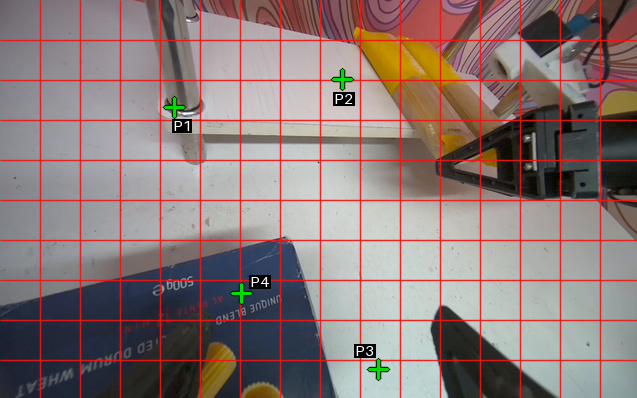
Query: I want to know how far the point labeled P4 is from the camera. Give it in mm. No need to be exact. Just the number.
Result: 128
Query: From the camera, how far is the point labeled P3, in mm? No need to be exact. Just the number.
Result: 195
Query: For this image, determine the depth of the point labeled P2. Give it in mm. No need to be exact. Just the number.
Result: 313
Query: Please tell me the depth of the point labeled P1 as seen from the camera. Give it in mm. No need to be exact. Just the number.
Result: 191
